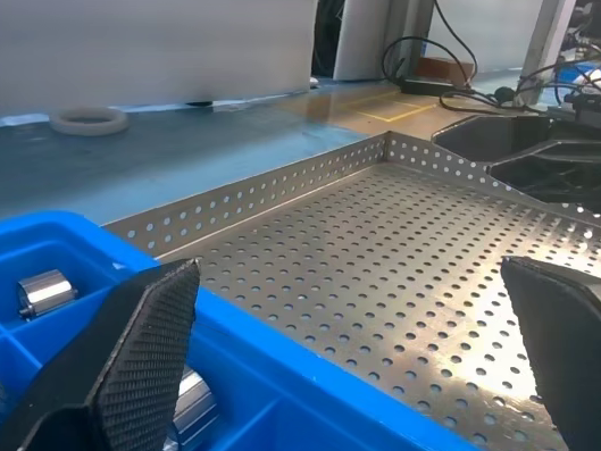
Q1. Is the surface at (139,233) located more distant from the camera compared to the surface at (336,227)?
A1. No.

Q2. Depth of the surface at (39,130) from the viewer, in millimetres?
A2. Roughly 568 millimeters.

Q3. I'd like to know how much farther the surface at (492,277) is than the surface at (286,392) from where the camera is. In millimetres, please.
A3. Roughly 173 millimeters.

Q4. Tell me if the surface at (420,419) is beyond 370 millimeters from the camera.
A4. No.

